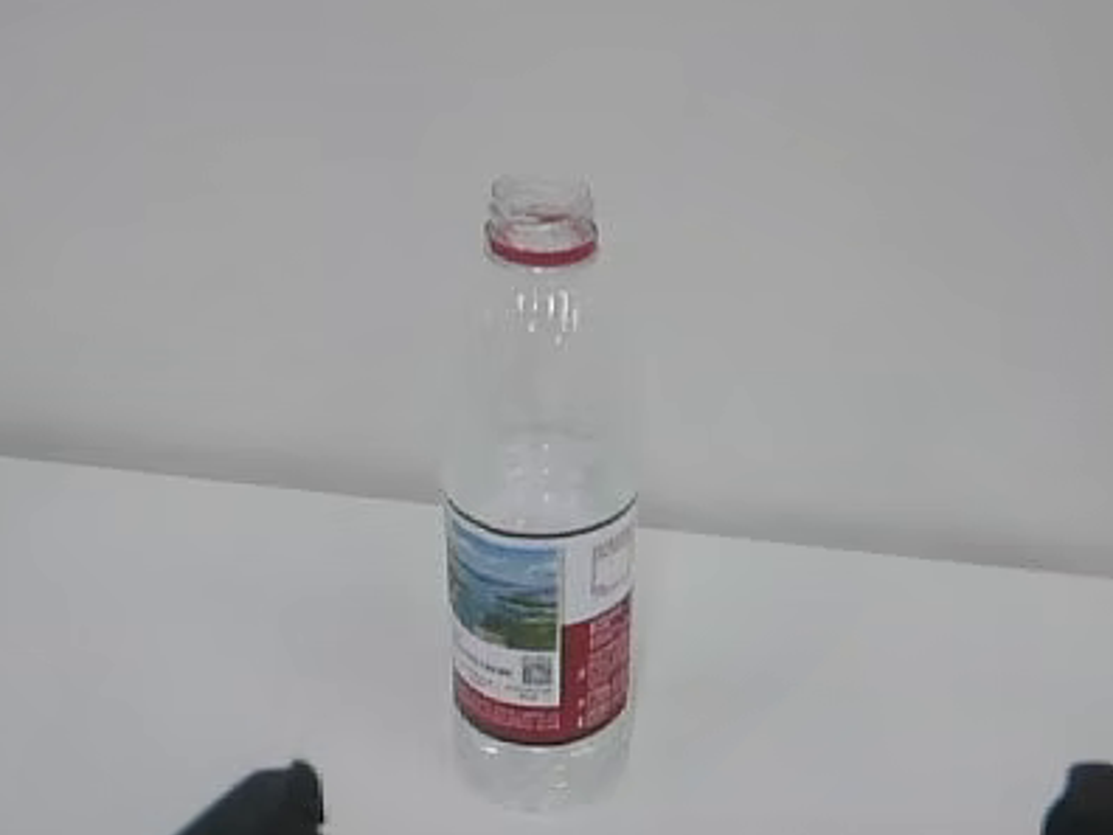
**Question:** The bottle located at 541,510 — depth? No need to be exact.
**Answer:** 0.42 meters

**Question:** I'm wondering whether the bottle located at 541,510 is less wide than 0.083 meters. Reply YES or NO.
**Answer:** YES

